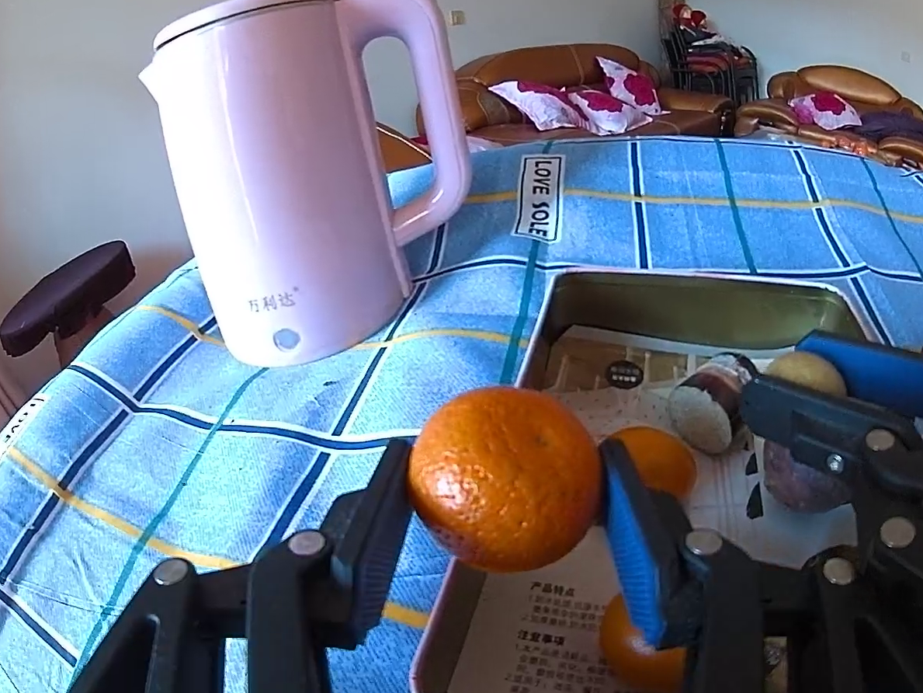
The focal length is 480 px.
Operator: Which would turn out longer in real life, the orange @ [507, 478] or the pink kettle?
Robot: The pink kettle.
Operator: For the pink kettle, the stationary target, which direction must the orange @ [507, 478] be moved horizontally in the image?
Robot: Left.
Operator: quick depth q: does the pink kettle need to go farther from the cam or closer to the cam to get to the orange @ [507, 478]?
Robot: Closer.
